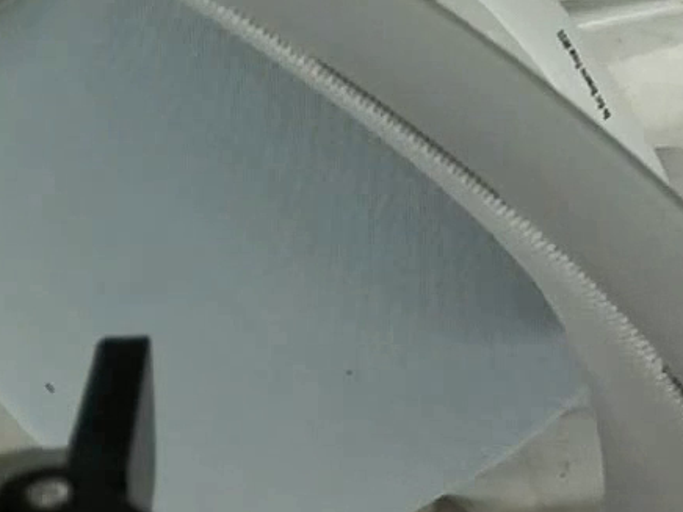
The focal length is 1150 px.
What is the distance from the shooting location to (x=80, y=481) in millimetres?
116

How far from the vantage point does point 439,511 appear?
147.0 cm

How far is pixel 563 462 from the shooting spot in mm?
1447

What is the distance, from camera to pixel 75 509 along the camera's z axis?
0.11m

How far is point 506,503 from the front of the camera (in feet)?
4.87

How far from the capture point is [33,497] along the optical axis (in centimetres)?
11.1
